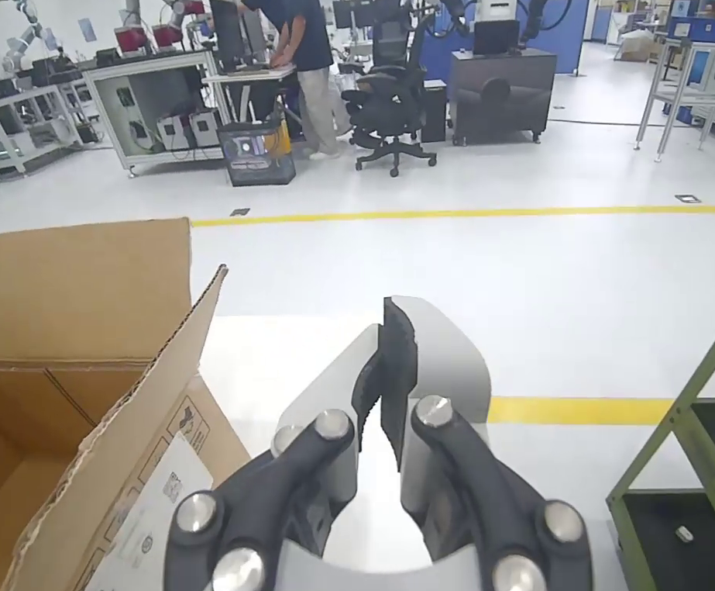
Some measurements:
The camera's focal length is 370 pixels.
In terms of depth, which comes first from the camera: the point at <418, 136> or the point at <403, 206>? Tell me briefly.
The closer one is the point at <403, 206>.
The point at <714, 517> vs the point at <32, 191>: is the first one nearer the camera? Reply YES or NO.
YES
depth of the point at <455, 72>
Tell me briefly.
It's 9.6 feet away.
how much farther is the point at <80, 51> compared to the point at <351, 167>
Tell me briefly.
It's 5.6 feet deeper.
